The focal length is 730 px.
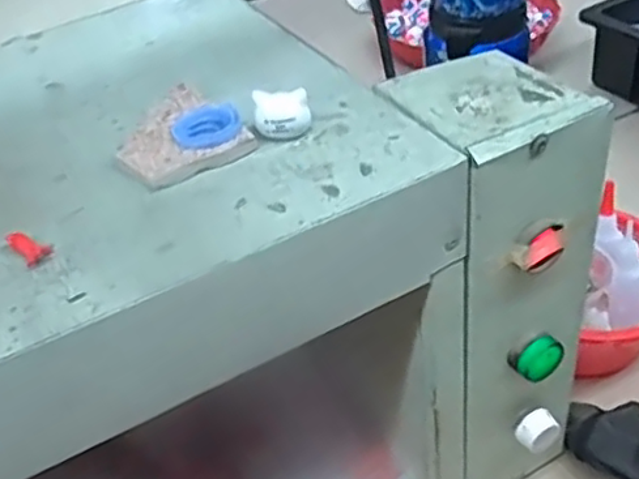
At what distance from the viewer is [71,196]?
12.55 inches

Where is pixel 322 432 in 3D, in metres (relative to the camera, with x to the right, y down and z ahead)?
(0.002, 0.131, 0.496)

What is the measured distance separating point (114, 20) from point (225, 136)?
20.0 cm

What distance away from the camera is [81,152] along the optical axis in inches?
13.70

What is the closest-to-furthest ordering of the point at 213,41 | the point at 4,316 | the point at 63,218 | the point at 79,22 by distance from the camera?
the point at 4,316
the point at 63,218
the point at 213,41
the point at 79,22

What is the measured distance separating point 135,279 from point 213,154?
0.241 ft

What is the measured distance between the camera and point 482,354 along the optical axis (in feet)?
1.324

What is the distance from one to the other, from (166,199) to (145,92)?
106 millimetres

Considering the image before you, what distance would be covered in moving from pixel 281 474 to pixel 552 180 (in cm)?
27.0

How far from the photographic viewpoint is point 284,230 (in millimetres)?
290

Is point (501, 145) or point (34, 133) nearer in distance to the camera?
point (501, 145)

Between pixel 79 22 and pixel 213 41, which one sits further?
pixel 79 22

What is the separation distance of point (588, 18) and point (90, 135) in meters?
0.666

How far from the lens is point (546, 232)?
360 millimetres

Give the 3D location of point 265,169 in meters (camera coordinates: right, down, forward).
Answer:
(-0.024, -0.031, 0.320)

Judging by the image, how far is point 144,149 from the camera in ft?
1.073

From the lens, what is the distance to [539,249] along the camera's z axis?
14.24 inches

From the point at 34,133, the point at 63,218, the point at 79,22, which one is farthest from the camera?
the point at 79,22

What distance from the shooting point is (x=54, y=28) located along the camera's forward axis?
47.9cm

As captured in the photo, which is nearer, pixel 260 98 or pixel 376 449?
pixel 260 98

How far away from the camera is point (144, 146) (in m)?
0.329

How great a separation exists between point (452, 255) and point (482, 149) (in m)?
0.051

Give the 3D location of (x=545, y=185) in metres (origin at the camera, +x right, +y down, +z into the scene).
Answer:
(0.107, -0.025, 0.346)
